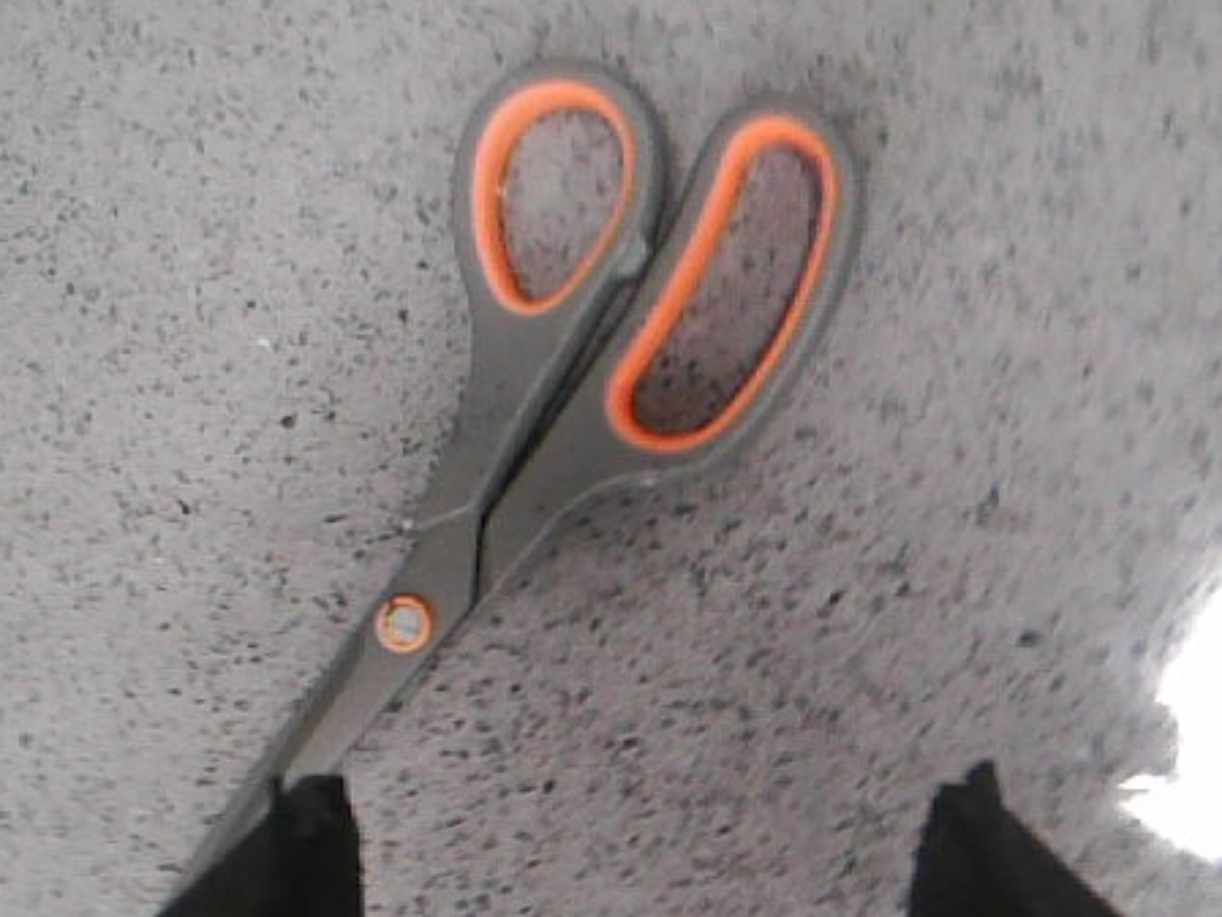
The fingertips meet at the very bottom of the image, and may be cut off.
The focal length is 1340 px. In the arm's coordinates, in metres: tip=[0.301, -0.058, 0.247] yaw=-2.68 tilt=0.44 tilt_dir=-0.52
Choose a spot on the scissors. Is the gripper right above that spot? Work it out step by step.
Scissors: at (551, 434)
Where the gripper would land: (802, 683)
Error right in the image ~ -0.047 m
Error up in the image ~ 0.045 m
Image right, in the arm's axes = (cos(yaw), sin(yaw)) = (cos(-2.68), sin(-2.68)) = (-0.895, -0.445)
Image up, in the arm's axes = (-sin(yaw), cos(yaw)) = (0.445, -0.895)
Move = error right * image right + error up * image up = -0.047 * (-0.895, -0.445) + 0.045 * (0.445, -0.895) = (0.062, -0.019) m
Goal = tip + move = (0.301, -0.058) + (0.062, -0.019) = (0.363, -0.077) m
Length of the move = sqrt(0.062**2 + (-0.019)**2) = 0.065 m
Lined up (within 0.02 m)? 0.065 >= 0.02, so no
